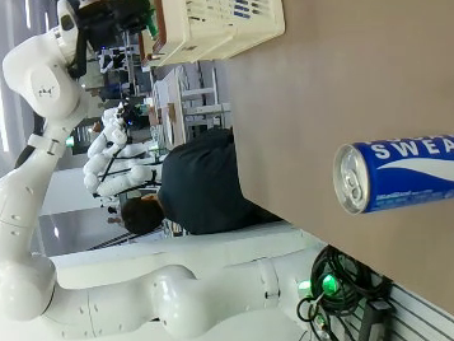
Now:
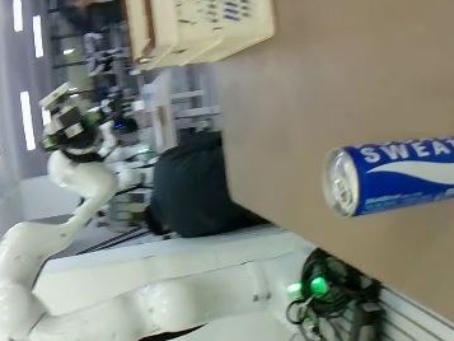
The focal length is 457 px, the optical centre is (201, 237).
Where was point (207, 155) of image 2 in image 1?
[219, 153]
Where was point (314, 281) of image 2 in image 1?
[325, 279]
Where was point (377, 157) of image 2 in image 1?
[387, 153]
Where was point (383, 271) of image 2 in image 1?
[393, 269]
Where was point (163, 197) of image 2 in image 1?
[173, 194]
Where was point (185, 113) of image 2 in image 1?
[195, 111]
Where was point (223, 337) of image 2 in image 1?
[233, 334]
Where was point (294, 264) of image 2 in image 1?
[305, 261]
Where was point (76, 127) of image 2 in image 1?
moved
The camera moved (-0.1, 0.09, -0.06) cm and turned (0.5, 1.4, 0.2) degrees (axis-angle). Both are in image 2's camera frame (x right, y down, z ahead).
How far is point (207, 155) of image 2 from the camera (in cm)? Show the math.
In image 1: (219, 153)
Lens distortion: small
Corrected for the turn = (219, 153) rotated by (-0.5, -1.4, -0.2) degrees = (208, 157)
Shift in y = 157 - 155 = 2 px, too small to triangulate
Estimated depth ≈ 220.3 cm
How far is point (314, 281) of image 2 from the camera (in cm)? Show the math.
In image 1: (325, 279)
Lens distortion: small
Corrected for the turn = (325, 279) rotated by (-0.5, -1.4, -0.2) degrees = (313, 282)
Shift in x = 313 - 314 = -1 px, too small to triangulate
Estimated depth ≈ 94.4 cm
